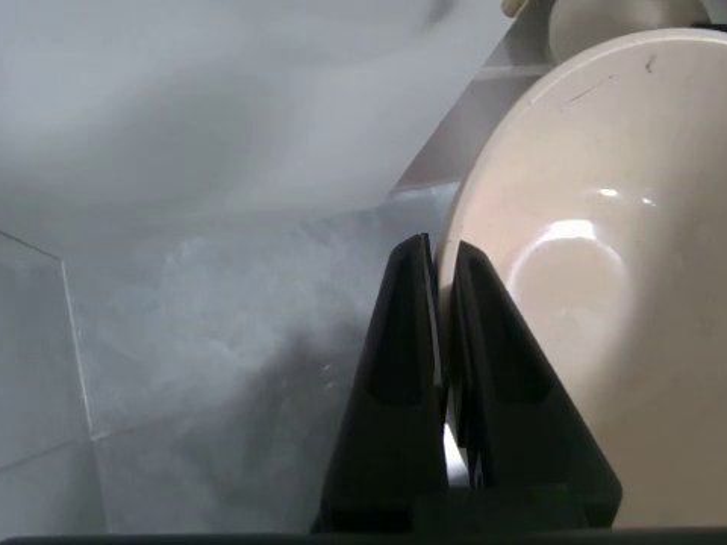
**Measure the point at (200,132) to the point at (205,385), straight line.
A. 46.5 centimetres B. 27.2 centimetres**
A.

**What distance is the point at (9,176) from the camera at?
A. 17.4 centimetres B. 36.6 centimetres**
B.

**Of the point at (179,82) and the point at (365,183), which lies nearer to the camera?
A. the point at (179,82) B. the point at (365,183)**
A.

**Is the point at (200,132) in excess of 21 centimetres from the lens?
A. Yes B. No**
A.

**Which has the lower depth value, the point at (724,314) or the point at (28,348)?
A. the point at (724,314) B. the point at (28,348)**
A.

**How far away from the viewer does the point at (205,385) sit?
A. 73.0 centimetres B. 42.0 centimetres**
A.

